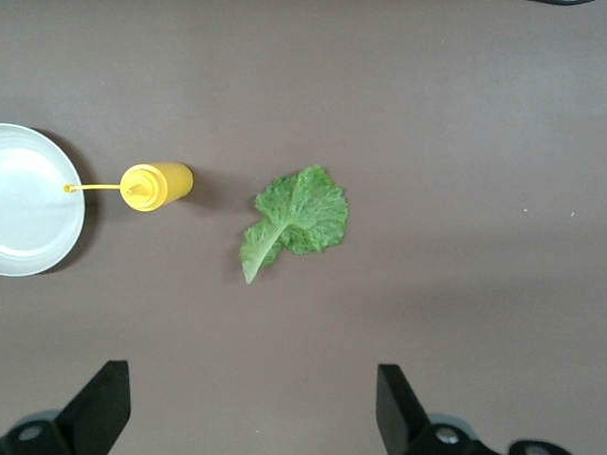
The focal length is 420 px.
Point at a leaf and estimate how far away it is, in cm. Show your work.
Position in the image: (302, 206)
Edge pixels: (244, 238), (342, 196)
Apparent size = sqrt((342 - 244)^2 + (238 - 196)^2) = 107 px
True size: about 14.1 cm
Depth = focal length * true size / apparent size = 420 * 14.1 / 107 = 55.3 cm
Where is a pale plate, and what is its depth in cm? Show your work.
Position in the image: (6, 214)
Edge pixels: (8, 124), (8, 276)
Apparent size = 276 - 124 = 152 px
True size: about 20.1 cm
Depth = focal length * true size / apparent size = 420 * 20.1 / 152 = 55.5 cm
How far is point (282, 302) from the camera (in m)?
0.59
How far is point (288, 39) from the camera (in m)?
0.54
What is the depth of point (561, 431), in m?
0.61
